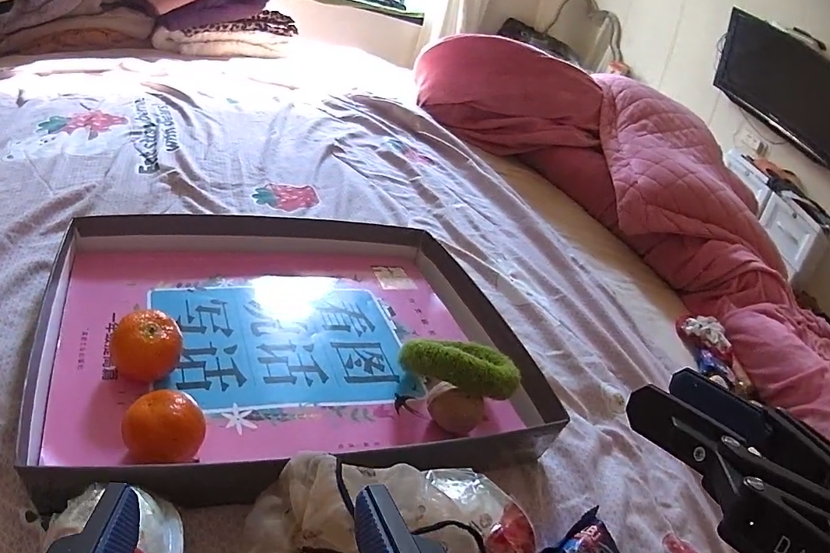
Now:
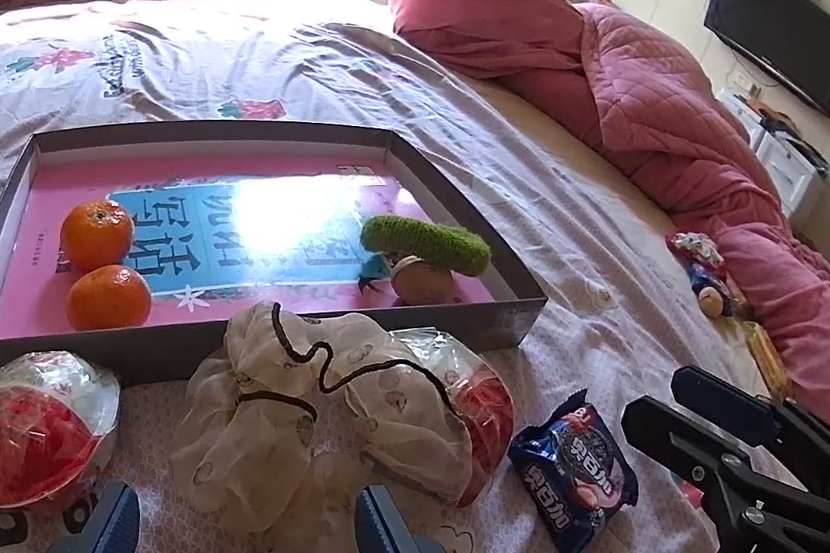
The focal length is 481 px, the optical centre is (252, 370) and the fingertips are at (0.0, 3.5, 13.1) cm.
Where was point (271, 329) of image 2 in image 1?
[337, 491]
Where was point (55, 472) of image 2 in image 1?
out of view
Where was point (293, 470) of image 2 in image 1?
out of view
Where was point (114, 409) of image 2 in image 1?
[180, 547]
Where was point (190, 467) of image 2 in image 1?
out of view
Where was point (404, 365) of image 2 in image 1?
[452, 525]
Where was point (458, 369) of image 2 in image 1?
[491, 511]
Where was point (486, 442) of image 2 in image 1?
out of view
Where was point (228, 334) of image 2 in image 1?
[285, 475]
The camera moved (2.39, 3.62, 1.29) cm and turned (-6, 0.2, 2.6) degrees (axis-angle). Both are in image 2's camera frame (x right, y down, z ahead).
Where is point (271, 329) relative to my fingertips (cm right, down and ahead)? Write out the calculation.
Same point in image 1: (337, 491)
Lens distortion: small
With the camera's turn undone = (337, 491) rotated by (6, -0.2, -2.6) degrees = (338, 435)
Parallax in y = 435 − 329 = 106 px
Pixels from centre = 435 − 370 = 65 px
Depth = (focal length × move down − pixels from centre × move ahead) ÷ parallax = (481 × 3.62 − 65 × 1.29) ÷ 106 = (1741.22 − 83.85) ÷ 106 = 1657.37 ÷ 106 = 15.6 cm
Right of the camera = (x − centre x) × depth ÷ focal length = (271 − 252) × 15.6 ÷ 481 = 0.6 cm
Down from the camera = (y − centre y) × depth ÷ focal length = (329 − 370) × 15.6 ÷ 481 = -1.3 cm
From the fingertips = (right, down, depth) − fingertips = (0.6, -1.3, 15.6) − (0.0, 3.5, 13.1) = (0.6, -4.8, 2.5) cm
Would the fingertips close on that exact spot? no
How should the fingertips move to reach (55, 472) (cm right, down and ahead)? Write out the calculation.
Same point in image 1: out of view, so can't triangulate
Depth by eye ≈ 14.1 cm
Right of the camera ≈ -6.2 cm
Down from the camera ≈ 3.2 cm
From the fingertips = (right, down, depth) − fingertips = (-6.2, 3.2, 14.1) − (0.0, 3.5, 13.1) = (-6.2, -0.3, 1.0) cm
Would the fingertips close on that exact spot? no
